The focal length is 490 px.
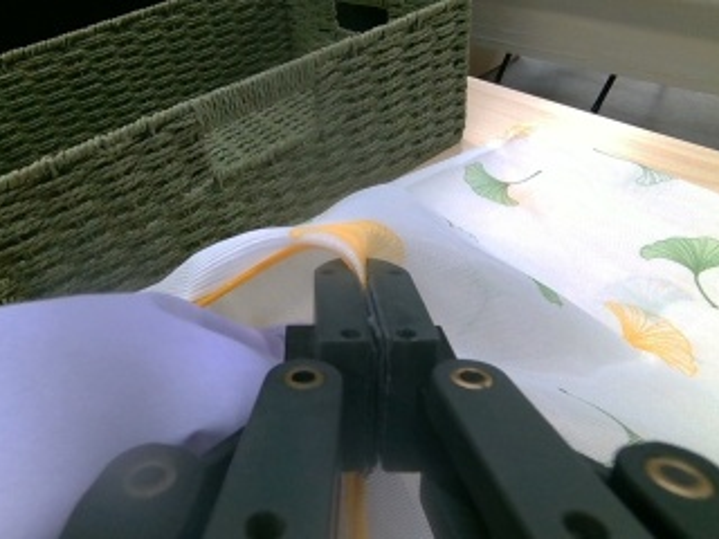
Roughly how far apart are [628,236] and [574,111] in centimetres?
17.2

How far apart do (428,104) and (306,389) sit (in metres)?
0.352

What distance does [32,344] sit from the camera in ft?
0.259

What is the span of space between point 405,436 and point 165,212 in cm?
24.5

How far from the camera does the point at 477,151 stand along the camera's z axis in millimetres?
418

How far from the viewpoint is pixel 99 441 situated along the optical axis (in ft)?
0.232

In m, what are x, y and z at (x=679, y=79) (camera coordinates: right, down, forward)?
(0.741, -0.443, 1.204)

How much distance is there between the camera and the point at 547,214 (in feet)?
1.155

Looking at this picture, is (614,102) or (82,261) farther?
(614,102)

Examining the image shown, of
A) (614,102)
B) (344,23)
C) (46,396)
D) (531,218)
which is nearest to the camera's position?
(46,396)

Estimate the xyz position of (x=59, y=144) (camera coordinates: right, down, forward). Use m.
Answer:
(-0.293, -0.122, 0.449)

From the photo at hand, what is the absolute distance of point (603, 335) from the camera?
0.886 feet

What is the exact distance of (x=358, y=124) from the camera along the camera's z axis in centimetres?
34.8

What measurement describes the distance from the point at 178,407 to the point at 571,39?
58.80 inches

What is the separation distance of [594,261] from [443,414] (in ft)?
0.930

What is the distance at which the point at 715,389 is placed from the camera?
248 mm

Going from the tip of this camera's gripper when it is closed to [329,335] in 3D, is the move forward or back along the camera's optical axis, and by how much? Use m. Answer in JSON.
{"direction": "back", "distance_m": 0.032}

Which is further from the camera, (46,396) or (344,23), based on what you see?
(344,23)

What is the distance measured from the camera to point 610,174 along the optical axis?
1.242 feet

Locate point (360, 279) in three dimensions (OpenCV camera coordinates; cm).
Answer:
(0.0, 0.2, 10.8)

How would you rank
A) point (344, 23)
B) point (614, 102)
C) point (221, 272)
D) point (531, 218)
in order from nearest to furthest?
point (221, 272)
point (531, 218)
point (344, 23)
point (614, 102)

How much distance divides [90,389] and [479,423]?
0.060 metres

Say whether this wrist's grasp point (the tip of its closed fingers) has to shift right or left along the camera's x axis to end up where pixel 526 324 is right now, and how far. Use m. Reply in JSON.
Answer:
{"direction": "right", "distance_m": 0.088}

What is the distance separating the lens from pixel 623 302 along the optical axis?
29.1 centimetres

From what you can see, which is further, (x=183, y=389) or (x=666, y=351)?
(x=666, y=351)

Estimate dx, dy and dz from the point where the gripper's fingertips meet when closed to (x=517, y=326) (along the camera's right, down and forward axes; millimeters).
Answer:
(83, 23, 149)

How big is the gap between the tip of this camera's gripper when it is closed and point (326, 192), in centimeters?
25.5
